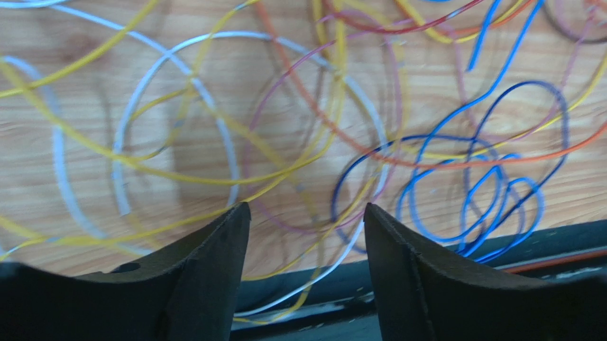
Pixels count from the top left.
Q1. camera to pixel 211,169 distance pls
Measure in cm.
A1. ~14.3cm

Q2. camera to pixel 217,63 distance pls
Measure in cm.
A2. ~13.2cm

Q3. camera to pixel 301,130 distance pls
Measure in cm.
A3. ~14.9cm

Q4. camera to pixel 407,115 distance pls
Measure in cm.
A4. ~16.0cm

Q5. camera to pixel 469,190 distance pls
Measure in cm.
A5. ~18.3cm

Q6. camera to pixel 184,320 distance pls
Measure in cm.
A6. ~7.0cm

